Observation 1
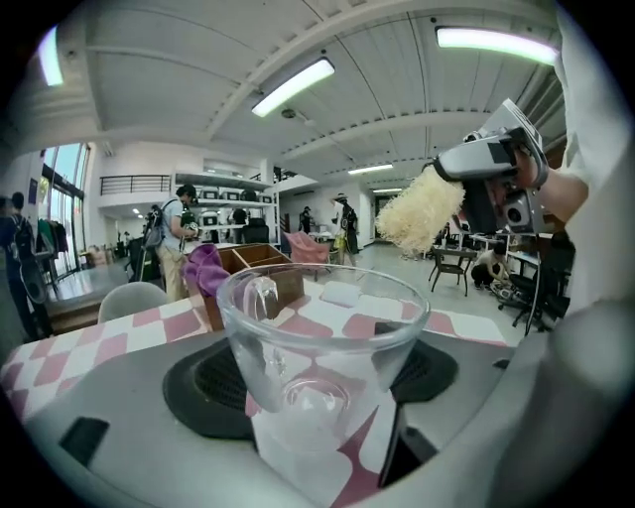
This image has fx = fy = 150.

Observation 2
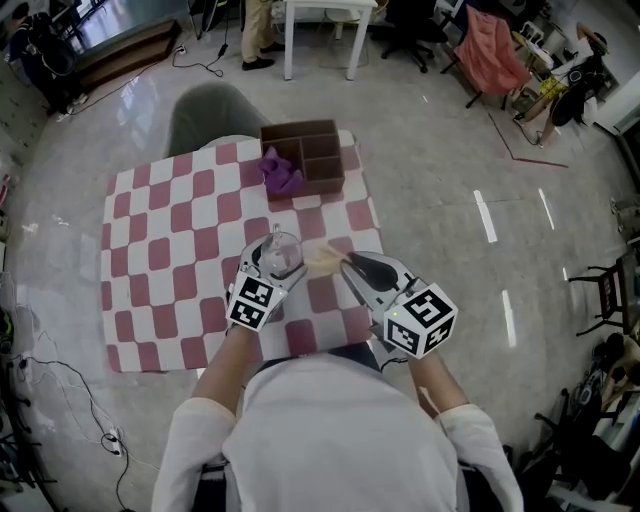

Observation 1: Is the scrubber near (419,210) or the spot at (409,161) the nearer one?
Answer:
the scrubber near (419,210)
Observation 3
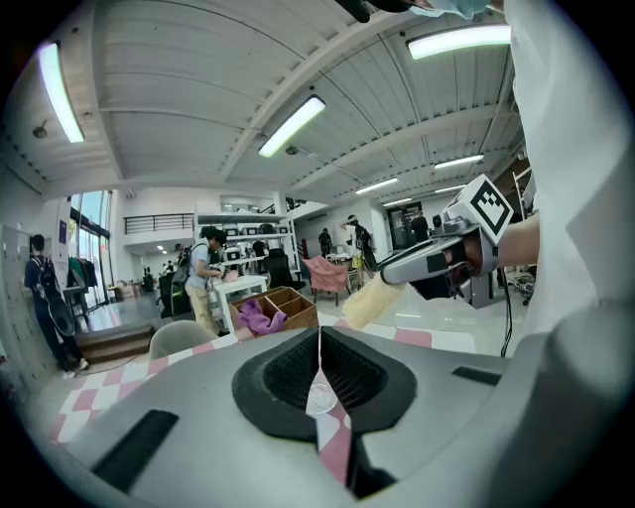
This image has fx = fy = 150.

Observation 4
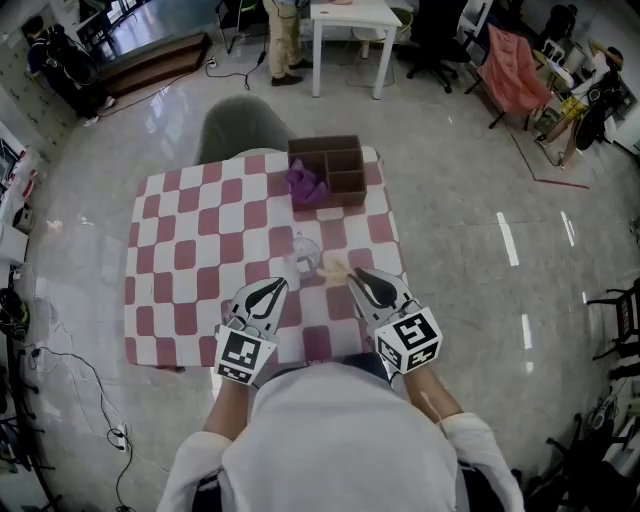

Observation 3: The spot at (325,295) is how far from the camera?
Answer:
3.11 m
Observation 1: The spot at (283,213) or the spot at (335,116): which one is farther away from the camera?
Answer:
the spot at (283,213)
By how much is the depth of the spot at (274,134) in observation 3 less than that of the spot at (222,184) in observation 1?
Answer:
0.78 m
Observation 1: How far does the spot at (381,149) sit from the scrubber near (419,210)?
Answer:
4.16 m
